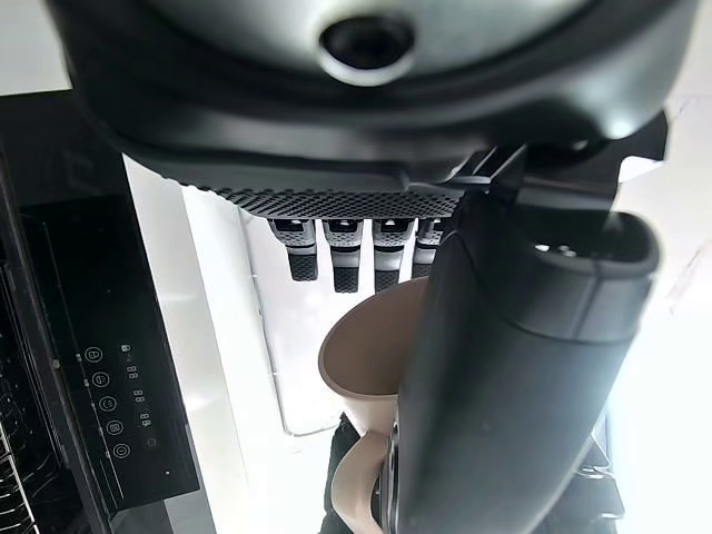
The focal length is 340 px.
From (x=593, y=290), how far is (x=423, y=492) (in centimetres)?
5.7

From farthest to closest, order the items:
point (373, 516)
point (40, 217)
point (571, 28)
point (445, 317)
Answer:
point (40, 217) > point (373, 516) > point (445, 317) > point (571, 28)

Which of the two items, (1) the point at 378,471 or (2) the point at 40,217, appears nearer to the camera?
(1) the point at 378,471

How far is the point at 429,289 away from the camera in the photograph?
7.0 centimetres

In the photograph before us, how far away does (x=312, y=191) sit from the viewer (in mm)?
81

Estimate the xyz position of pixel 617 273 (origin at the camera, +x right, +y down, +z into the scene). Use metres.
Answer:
(0.036, -0.001, 0.049)

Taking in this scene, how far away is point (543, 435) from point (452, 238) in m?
0.041

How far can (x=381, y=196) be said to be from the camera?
0.282 ft

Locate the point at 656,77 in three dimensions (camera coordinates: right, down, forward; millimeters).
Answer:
(40, -28, 46)

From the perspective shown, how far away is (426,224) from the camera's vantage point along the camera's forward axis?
0.154 meters

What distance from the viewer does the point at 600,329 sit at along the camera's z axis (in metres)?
0.052

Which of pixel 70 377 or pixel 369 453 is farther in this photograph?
pixel 70 377

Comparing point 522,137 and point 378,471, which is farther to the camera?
point 378,471

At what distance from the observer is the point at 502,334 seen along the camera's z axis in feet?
0.185

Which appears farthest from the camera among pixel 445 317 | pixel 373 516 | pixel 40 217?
pixel 40 217

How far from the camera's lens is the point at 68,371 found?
0.298 meters

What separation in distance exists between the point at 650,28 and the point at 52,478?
0.479 m

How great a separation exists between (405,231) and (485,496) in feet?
0.336

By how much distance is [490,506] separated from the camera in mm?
71

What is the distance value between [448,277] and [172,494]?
0.388 metres

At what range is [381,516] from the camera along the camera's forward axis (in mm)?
101

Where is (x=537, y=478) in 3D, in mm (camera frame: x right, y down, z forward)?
(33, 40, 67)

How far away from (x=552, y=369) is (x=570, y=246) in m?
0.021
